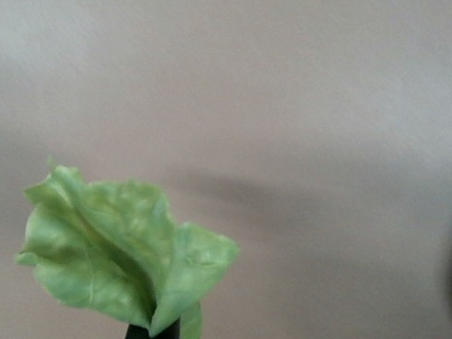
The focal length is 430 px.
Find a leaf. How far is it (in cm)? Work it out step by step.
Pixel: (116, 251)
Endpoints: (29, 214), (214, 284)
Size in pixels = √((214 − 29)² + (284 − 214)²) = 198 px
Physical size ≈ 6.4 cm
Depth = focal length × physical size ÷ size in pixels = 430 × 6.4 ÷ 198 = 13.9 cm
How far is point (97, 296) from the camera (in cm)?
13.0
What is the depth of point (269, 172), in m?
0.306
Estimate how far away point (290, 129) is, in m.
0.300
